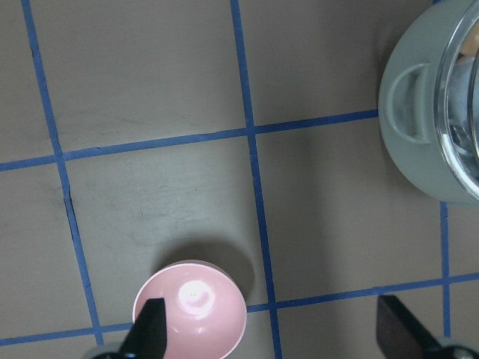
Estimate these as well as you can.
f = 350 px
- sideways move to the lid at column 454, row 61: right: 17 cm
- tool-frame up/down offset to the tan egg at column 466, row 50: up: 16 cm
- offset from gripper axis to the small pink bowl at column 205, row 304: left: 6 cm, then down: 14 cm
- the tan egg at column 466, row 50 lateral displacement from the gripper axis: right: 20 cm
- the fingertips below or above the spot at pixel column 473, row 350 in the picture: above
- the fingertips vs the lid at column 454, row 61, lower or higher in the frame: lower
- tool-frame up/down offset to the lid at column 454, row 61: up: 15 cm
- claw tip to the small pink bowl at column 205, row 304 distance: 32 cm
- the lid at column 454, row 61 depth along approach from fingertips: 15 cm
